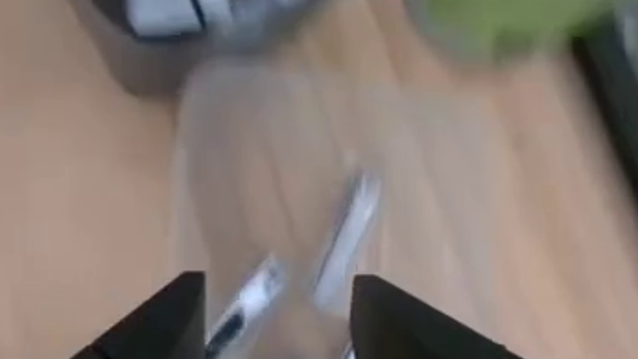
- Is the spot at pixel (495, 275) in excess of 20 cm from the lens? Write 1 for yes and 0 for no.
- 1
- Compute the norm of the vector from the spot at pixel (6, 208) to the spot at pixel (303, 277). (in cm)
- 15.5 cm
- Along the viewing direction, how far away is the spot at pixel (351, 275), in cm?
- 33.1 cm
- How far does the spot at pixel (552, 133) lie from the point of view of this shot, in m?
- 0.399 m
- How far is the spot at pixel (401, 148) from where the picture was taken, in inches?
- 14.2 in
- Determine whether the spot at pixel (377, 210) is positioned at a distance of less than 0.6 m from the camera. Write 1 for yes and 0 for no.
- 1
